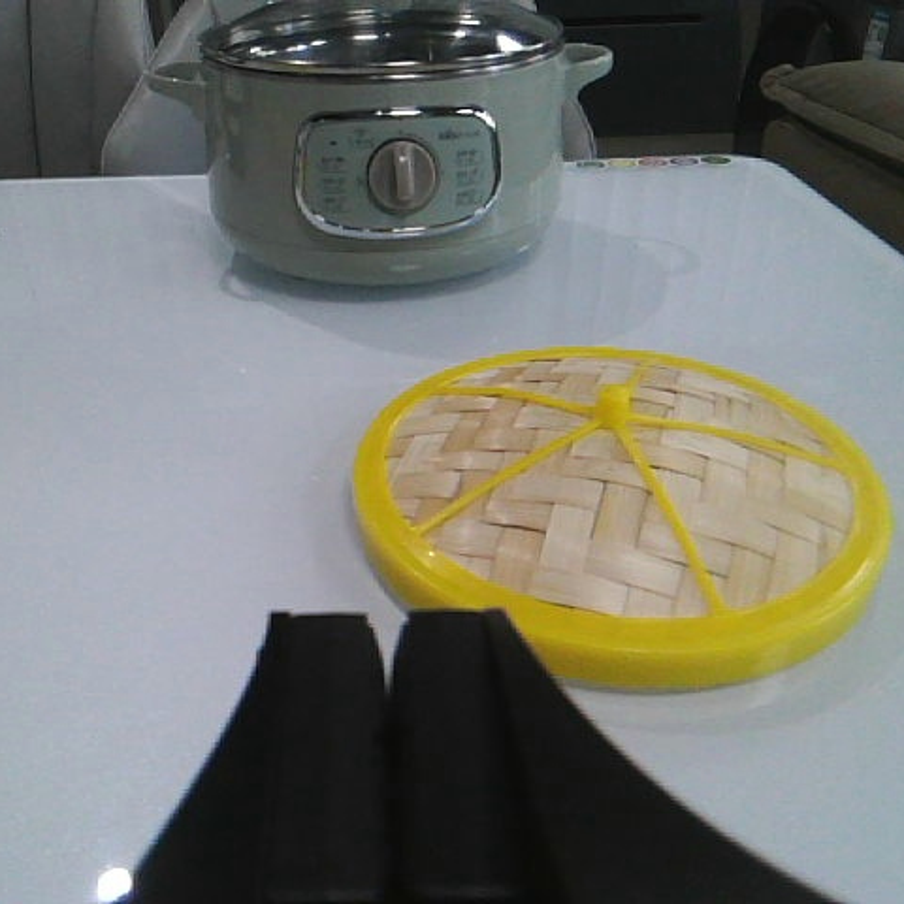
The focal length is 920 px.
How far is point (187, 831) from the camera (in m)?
0.077
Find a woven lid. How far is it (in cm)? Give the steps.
Location: (629, 509)
Opposite edges: (354, 491), (888, 545)
Span in pixels = sqrt((888 - 354)**2 + (545 - 491)**2) = 537 px
Actual span ~ 20.5 cm
Distance = focal length * actual span / span in pixels = 920 * 20.5 / 537 = 35.1 cm
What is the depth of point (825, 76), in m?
1.496
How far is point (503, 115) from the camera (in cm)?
54.9
